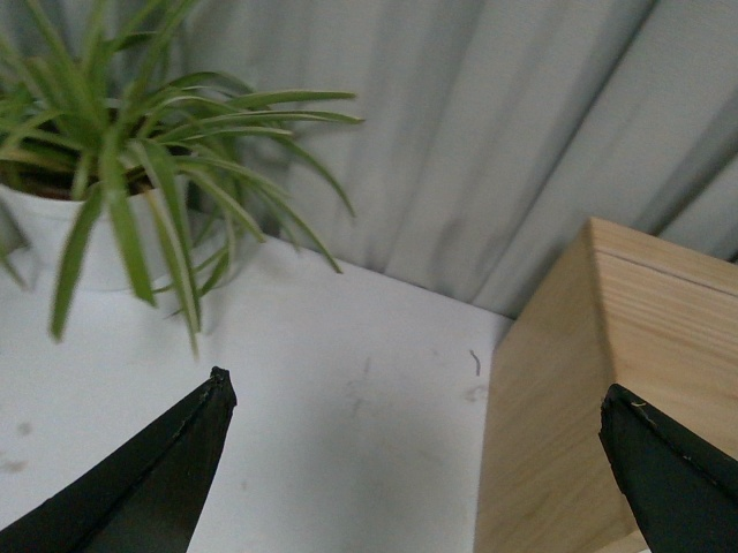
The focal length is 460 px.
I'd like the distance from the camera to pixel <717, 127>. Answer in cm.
35.8 cm
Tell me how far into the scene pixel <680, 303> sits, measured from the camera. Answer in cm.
32.2 cm
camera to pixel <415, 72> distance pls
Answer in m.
0.406 m
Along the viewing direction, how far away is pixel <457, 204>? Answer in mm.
481 mm
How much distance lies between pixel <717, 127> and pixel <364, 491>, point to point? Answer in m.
0.411 m
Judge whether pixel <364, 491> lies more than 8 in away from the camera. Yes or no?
yes
